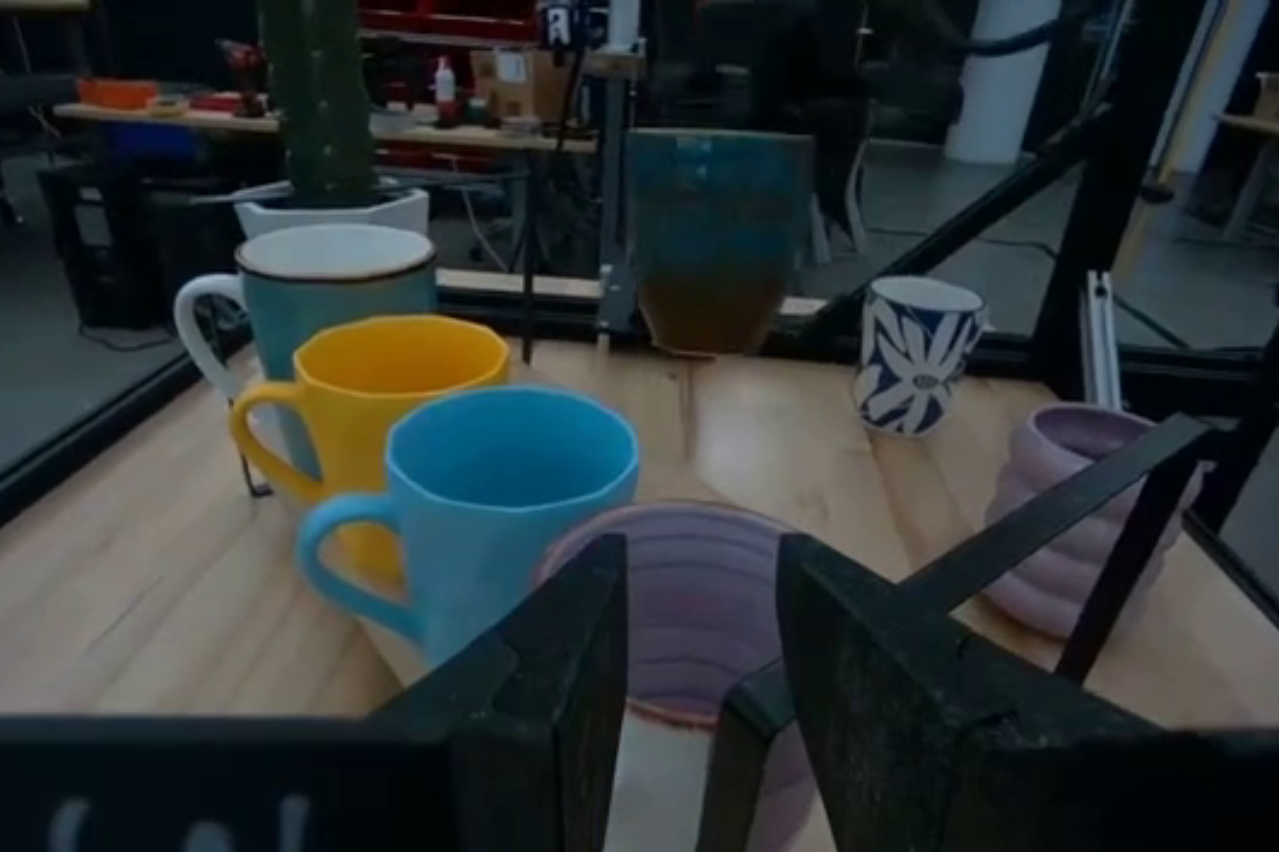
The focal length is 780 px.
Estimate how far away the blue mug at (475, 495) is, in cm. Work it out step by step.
Real size ≈ 11.6 cm
Endpoints: (352, 612), (580, 398)
Apparent size = √((580 - 352)² + (612 - 398)²) = 313 px
Depth = focal length × real size / apparent size = 780 × 11.6 / 313 = 28.9 cm
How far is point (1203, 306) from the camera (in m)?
3.58
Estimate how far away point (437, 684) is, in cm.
6.5
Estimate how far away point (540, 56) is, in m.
2.93
